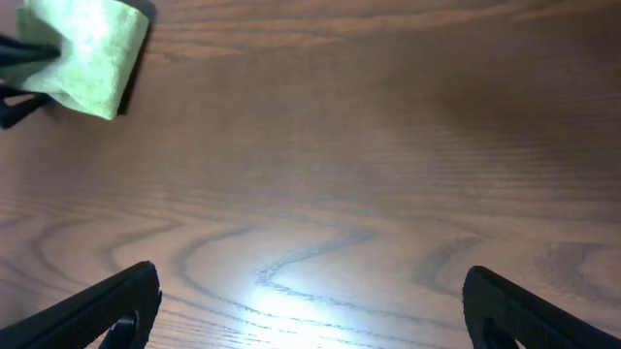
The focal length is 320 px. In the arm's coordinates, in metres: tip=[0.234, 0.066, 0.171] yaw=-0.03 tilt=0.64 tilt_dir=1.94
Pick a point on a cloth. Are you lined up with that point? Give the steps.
Cloth: pixel (95, 28)
Spot straight below the gripper: (368, 246)
Offset right in the image ≈ -0.291 m
Offset up in the image ≈ 0.232 m
Image right, in the arm's axes = (cos(yaw), sin(yaw)) = (cos(-0.03), sin(-0.03)) = (1.000, -0.030)
Image up, in the arm's axes = (-sin(yaw), cos(yaw)) = (0.030, 1.000)
Move = offset right × image right + offset up × image up = -0.291 × (1.000, -0.030) + 0.232 × (0.030, 1.000) = (-0.284, 0.241) m
New position = tip + move = (0.234, 0.066) + (-0.284, 0.241) = (-0.050, 0.307) m
Length of the move = √((-0.284)² + 0.241²) = 0.372 m
Lined up (within 0.02 m)? 0.372 ≥ 0.02, so no
